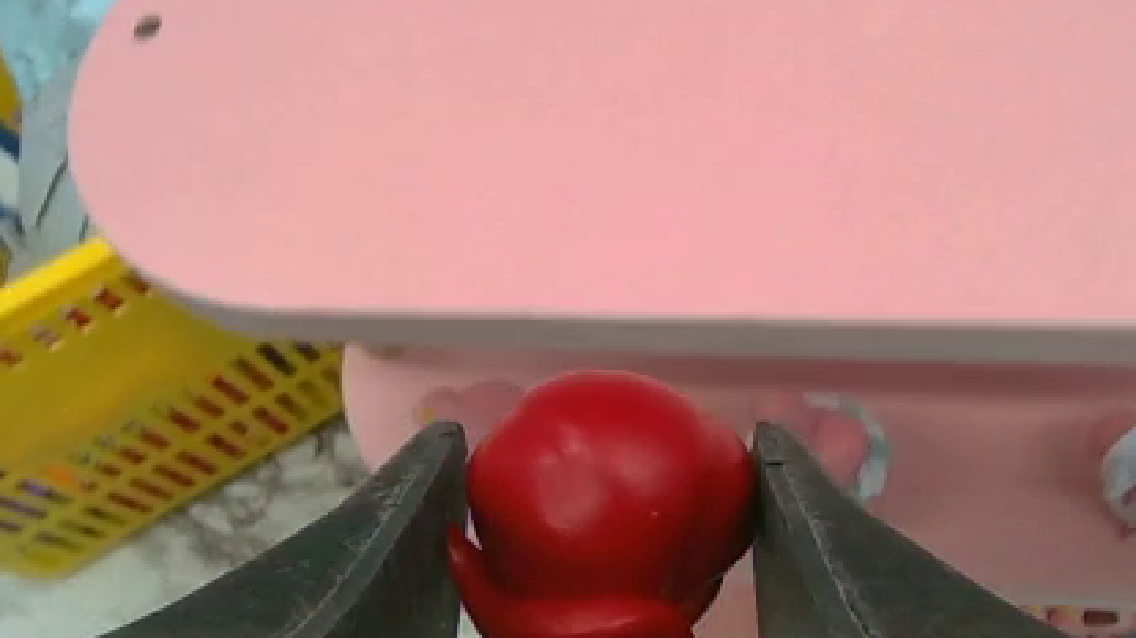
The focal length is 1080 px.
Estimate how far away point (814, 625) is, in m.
0.083
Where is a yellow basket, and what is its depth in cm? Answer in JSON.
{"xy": [39, 420], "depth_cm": 50.4}
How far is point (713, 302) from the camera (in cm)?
21.8
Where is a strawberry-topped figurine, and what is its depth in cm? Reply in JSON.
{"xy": [606, 488], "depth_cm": 11.9}
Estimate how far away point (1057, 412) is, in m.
0.364
